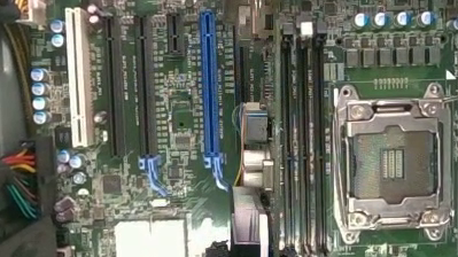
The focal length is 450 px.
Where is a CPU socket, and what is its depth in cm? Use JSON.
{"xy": [390, 145], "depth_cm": 28.8}
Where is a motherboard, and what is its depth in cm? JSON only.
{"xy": [401, 192], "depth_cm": 29.0}
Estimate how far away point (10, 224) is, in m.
0.251
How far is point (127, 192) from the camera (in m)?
0.294
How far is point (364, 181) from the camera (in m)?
0.290
